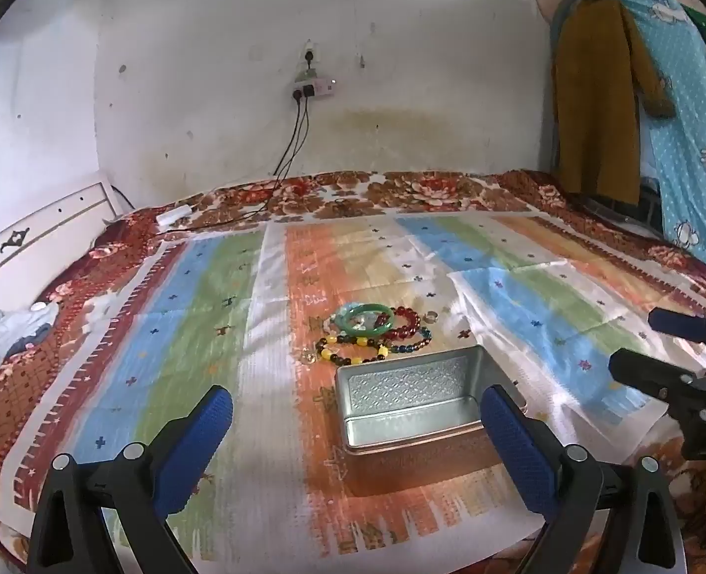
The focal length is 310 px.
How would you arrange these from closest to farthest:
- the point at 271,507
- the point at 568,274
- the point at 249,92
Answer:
the point at 271,507, the point at 568,274, the point at 249,92

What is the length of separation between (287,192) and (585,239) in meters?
1.073

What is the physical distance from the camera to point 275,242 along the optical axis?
0.739 meters

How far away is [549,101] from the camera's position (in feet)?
3.575

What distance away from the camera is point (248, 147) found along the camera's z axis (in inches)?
41.68

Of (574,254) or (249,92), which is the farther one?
(249,92)

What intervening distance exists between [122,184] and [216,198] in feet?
1.635

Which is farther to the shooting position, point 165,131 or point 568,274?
point 165,131

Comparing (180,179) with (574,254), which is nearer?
(574,254)

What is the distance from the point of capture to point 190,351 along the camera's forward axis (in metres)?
0.372

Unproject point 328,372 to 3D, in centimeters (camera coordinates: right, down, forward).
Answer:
(-2.9, 10.0, 34.6)

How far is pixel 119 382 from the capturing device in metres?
0.309

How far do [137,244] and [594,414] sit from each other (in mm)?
1149

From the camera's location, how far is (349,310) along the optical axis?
465 millimetres

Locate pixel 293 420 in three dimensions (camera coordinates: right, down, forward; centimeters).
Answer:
(-5.9, 13.2, 27.7)

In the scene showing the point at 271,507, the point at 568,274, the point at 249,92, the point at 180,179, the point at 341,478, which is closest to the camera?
the point at 271,507

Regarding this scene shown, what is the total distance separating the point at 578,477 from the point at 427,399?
0.245 metres

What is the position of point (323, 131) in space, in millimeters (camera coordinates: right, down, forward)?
(-117, -608, 1080)

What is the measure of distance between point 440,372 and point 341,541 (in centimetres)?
17.5

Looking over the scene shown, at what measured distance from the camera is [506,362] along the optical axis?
0.325m

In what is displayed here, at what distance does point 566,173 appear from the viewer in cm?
99.0

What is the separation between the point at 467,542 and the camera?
15.4 cm

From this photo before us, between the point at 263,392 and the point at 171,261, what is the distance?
548 millimetres
